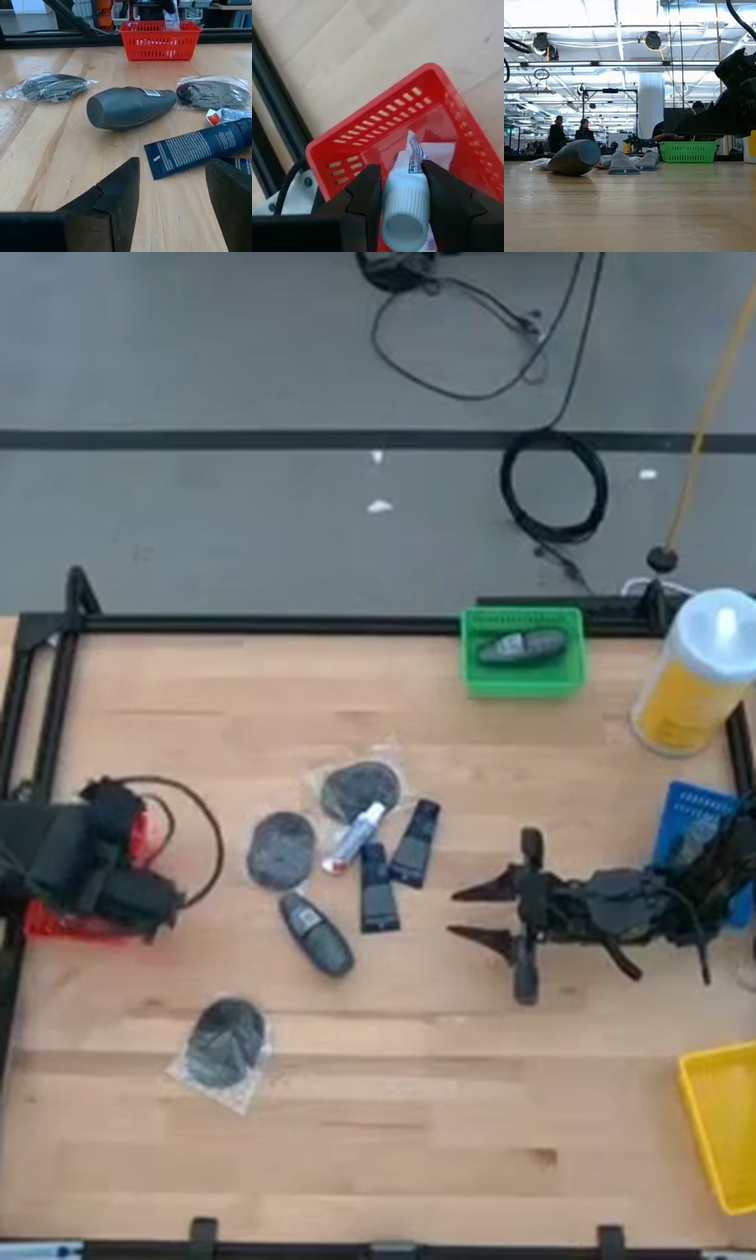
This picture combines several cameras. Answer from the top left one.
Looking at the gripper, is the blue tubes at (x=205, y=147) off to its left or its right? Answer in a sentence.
The blue tubes at (x=205, y=147) is positioned to the gripper's right.
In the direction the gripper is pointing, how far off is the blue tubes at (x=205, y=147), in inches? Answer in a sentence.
The forward distance from the fingertips along the approach axis to the blue tubes at (x=205, y=147) is 3 in.
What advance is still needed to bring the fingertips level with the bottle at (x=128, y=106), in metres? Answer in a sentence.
Looking down the gripper's axis, the fingertips are behind the bottle at (x=128, y=106) by 0.13 m.
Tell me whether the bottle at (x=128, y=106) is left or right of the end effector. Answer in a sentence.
The lateral correction needed for the bottle at (x=128, y=106) is to the left.
